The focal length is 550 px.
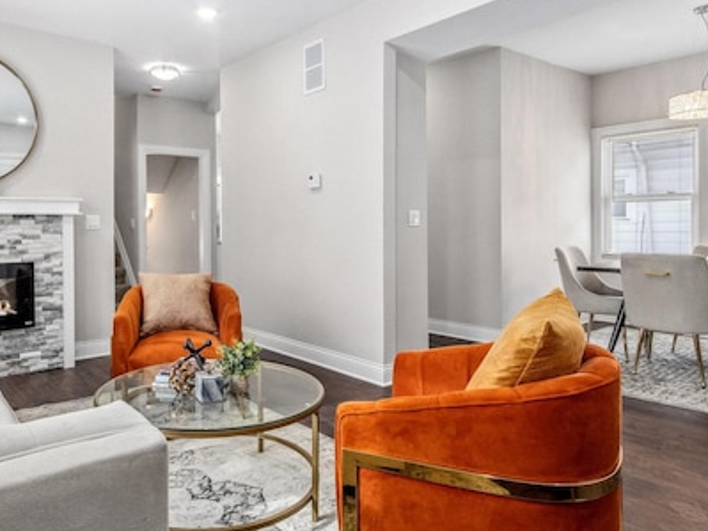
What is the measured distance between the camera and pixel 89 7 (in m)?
3.53

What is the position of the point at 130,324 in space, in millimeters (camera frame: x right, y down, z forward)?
(-1265, 330, 2981)

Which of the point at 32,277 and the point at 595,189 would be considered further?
the point at 595,189

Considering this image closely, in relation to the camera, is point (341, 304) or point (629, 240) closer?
point (341, 304)

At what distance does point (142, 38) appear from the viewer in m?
4.19

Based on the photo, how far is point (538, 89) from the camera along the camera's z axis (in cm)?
574

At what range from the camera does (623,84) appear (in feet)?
20.9

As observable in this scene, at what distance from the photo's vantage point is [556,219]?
607cm

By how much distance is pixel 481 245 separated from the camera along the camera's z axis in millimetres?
5465

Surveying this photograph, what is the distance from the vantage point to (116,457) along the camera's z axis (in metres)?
0.91

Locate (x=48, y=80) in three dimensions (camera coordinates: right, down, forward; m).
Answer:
(-2.41, -1.46, 3.97)

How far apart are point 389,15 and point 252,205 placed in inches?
79.5

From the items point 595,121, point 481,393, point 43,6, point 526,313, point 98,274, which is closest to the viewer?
point 481,393

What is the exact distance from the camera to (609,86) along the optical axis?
646cm

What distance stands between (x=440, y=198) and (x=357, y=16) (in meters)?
2.32

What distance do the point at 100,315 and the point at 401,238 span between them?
2574 millimetres

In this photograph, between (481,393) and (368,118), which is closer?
(481,393)

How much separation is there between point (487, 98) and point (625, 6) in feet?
4.18

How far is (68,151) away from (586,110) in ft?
18.0

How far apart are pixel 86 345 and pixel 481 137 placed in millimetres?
4040

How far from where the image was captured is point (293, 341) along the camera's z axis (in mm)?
4532

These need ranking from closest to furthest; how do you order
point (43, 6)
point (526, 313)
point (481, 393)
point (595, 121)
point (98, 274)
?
point (481, 393)
point (526, 313)
point (43, 6)
point (98, 274)
point (595, 121)

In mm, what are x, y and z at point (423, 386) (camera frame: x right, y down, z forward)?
(236, 430, 2084)
